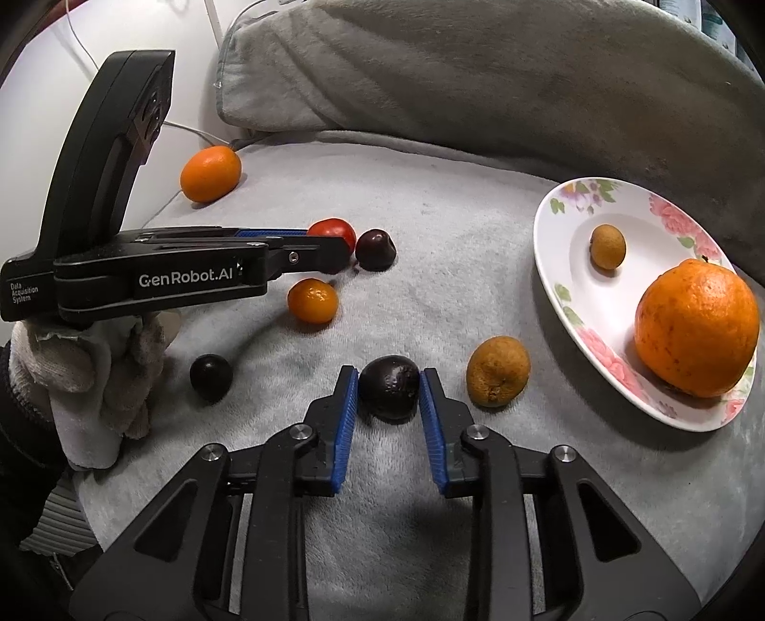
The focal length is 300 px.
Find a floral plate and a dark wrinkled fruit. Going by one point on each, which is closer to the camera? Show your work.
Floral plate: pixel (563, 266), depth ≈ 13.2 cm
Dark wrinkled fruit: pixel (389, 391), depth ≈ 11.1 cm
Depths: 11.1 < 13.2
Answer: dark wrinkled fruit
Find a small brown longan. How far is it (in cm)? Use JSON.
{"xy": [607, 247], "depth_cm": 13.4}
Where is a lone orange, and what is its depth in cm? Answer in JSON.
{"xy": [211, 174], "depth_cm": 25.6}
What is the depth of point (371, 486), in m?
0.101
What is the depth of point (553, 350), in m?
0.126
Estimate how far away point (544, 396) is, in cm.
11.3
